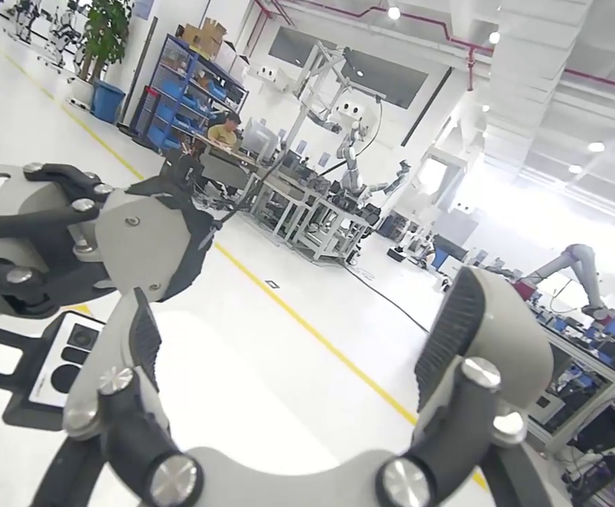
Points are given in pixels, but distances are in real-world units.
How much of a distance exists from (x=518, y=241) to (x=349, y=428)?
595.3cm

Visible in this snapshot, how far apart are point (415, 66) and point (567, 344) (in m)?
5.750

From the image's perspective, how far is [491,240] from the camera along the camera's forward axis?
6.343 meters

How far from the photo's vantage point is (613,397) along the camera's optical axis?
8.264 ft

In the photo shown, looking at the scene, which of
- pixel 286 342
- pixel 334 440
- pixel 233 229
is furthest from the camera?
pixel 233 229

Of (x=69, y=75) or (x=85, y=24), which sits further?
(x=69, y=75)

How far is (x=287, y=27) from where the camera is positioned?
6.797 meters

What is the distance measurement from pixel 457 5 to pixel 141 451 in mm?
6339

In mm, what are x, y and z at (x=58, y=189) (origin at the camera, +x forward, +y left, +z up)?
(141, 120, 30)

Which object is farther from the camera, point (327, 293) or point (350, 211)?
point (350, 211)

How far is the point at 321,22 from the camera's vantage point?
6659 millimetres

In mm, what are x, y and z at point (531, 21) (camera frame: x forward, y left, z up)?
(4068, -2756, 2855)

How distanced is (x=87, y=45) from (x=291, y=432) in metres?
6.018

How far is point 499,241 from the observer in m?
6.263

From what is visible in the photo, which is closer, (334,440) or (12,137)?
(334,440)

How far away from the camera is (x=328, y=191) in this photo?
14.062 ft

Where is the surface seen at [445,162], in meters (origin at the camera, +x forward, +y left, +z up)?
(6.706, -2.907, 1.914)

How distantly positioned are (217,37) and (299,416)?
5.099 m

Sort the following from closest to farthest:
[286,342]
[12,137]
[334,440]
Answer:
1. [334,440]
2. [286,342]
3. [12,137]

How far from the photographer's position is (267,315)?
7.693 feet

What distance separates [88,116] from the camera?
4397 mm

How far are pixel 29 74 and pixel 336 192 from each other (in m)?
4.734

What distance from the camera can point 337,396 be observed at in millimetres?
1900
